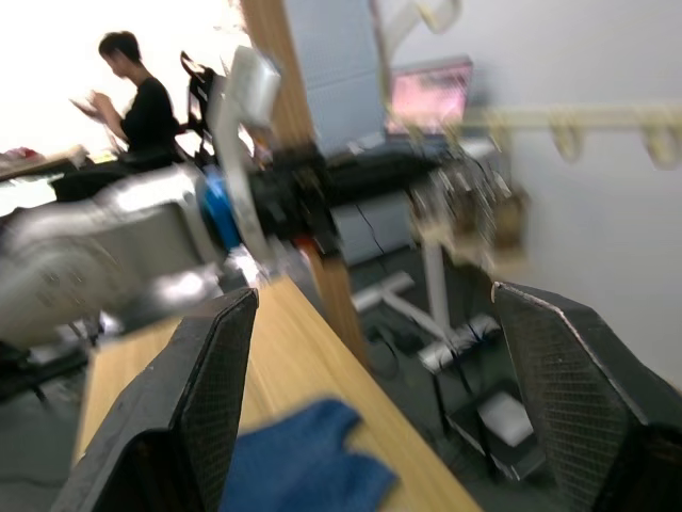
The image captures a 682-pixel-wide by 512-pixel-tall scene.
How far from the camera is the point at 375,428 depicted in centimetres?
38.4

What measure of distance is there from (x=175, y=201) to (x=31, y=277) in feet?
0.264

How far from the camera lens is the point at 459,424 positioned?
97.1 centimetres

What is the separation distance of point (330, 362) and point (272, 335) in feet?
0.358

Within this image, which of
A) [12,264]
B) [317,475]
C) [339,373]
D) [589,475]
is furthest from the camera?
[339,373]

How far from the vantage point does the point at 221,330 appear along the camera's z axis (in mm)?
80

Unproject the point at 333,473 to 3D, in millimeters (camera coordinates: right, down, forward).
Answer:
(-8, 181, 341)

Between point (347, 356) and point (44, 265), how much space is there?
336 millimetres

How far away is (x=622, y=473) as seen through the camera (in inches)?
2.43

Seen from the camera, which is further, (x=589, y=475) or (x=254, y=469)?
(x=254, y=469)

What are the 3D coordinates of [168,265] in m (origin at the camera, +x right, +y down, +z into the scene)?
(-0.099, 0.007, 0.237)

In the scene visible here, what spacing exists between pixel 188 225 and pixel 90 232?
0.159 feet

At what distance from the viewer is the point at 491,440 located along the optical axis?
37.14 inches

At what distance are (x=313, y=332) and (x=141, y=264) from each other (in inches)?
13.10

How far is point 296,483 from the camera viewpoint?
13.46 inches

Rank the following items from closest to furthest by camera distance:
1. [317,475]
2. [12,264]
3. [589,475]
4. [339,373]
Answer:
[589,475], [12,264], [317,475], [339,373]

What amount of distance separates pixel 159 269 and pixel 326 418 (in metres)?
0.234

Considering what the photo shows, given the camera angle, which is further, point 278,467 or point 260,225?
point 278,467

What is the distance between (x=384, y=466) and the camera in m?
0.337

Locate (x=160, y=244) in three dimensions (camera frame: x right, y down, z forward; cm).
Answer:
(-10.0, -0.4, 22.9)

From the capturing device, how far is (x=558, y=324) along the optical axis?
3.02 inches

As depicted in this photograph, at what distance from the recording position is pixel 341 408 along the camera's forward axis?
401mm

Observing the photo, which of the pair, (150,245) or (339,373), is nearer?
(150,245)
